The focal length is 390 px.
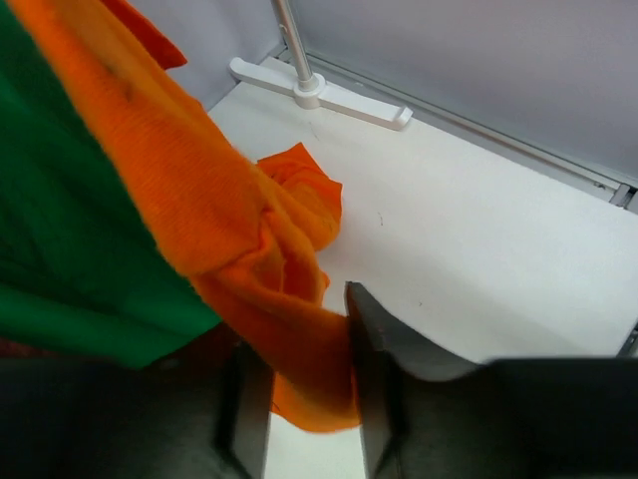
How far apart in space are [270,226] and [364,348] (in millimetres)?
38

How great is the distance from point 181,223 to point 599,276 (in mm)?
487

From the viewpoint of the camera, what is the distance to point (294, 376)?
4.17 inches

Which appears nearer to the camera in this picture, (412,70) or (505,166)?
(505,166)

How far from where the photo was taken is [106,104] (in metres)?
0.08

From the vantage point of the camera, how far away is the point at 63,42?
0.08 meters

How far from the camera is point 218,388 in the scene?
0.165 ft

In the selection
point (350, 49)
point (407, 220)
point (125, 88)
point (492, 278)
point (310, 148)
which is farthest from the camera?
point (350, 49)

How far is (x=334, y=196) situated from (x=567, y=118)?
31.9 cm

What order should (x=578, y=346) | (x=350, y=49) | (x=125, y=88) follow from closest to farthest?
(x=125, y=88)
(x=578, y=346)
(x=350, y=49)

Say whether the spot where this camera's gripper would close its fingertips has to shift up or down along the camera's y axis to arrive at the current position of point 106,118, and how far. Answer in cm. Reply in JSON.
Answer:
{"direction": "up", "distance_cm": 4.6}

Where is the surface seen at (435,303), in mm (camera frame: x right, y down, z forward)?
(135, 72, 458)

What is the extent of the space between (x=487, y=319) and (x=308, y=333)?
1.276 ft

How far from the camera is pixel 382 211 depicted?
0.53 metres

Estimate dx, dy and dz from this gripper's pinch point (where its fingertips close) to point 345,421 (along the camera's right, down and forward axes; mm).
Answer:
(10, 37, -27)

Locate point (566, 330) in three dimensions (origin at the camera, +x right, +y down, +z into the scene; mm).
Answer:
(264, 94, 413)

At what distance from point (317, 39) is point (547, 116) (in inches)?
17.10

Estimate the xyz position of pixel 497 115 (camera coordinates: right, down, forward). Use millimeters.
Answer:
(262, -189, 570)

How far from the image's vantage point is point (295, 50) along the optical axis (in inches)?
22.67

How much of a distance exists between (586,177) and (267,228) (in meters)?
0.55

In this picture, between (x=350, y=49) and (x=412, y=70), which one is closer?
(x=412, y=70)

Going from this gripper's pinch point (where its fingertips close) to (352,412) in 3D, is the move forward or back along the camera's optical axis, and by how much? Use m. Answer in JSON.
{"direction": "back", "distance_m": 0.027}

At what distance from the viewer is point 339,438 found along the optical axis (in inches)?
16.37

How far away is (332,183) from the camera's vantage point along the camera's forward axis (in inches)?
21.33

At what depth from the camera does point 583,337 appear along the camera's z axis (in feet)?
1.33

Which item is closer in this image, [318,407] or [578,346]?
[318,407]

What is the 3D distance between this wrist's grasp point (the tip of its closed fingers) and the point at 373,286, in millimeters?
345
